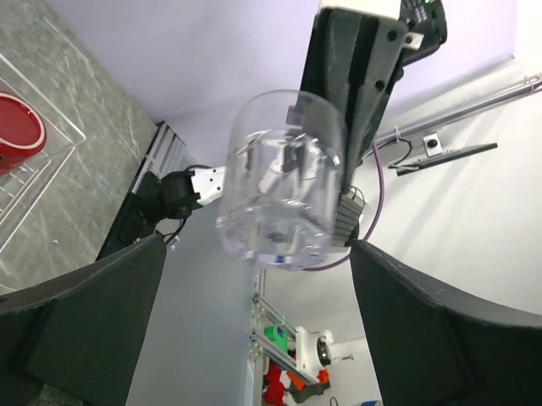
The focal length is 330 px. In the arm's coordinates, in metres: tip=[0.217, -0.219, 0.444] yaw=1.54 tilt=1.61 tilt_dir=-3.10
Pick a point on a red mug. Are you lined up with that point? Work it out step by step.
Red mug: pixel (23, 134)
Where the gripper would land if lowered vertically: left of the picture
Offset right in the picture: about -0.060 m (measured in the arm's xy plane; from this camera angle, the point appears right of the landing spot)
Offset up in the picture: about 0.233 m
Picture right, in the arm's axes = (cos(yaw), sin(yaw)) = (cos(1.54), sin(1.54)) = (0.031, 1.000)
Picture up, in the arm's axes = (-sin(yaw), cos(yaw)) = (-1.000, 0.031)
Move = offset right * picture right + offset up * picture up = -0.060 * (0.031, 1.000) + 0.233 * (-1.000, 0.031) = (-0.235, -0.053) m
New position = tip + move = (0.217, -0.219) + (-0.235, -0.053) = (-0.018, -0.272) m
Length of the move = sqrt((-0.235)^2 + (-0.053)^2) = 0.241 m
Lined up (within 0.02 m)? 0.241 >= 0.02, so no
